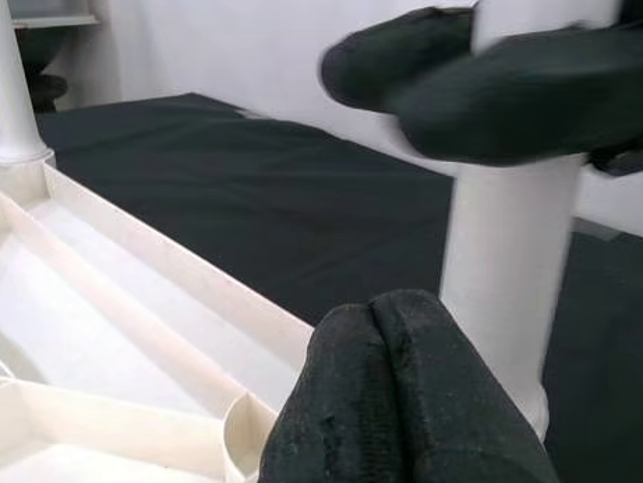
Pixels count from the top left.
Operator: Need depth of the surface at <463, 356> from the camera. Roughly is fine. Don't use digits.
Robot: Seven centimetres.
Operator: Which has the larger depth value, the surface at <154, 444> or the surface at <550, 27>?
Robot: The surface at <154, 444>.
Operator: Let me know the depth of the surface at <403, 64>. Roughly is fine. Don't use digits.
Robot: Sixteen centimetres.
Operator: Judging from the image, how far is the surface at <458, 397> from the surface at <154, 444>? Roughly is fine. Don't use digits.
Robot: Nineteen centimetres.
Operator: Length of the straight line joining the surface at <550, 27> and the surface at <403, 64>? Roughly is fine. Don't use digits.
Robot: Four centimetres.
